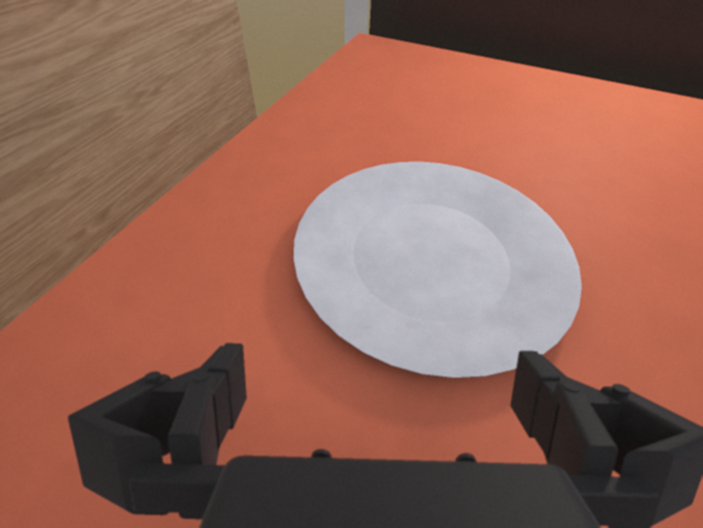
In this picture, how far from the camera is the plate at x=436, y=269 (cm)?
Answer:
31.3
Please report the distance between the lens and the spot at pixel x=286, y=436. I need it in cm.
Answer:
23.1
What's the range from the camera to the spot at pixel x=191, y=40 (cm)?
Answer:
65.0
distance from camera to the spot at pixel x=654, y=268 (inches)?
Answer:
12.8
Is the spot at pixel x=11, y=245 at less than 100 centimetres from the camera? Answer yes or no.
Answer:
yes
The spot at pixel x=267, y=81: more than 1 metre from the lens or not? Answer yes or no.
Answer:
yes
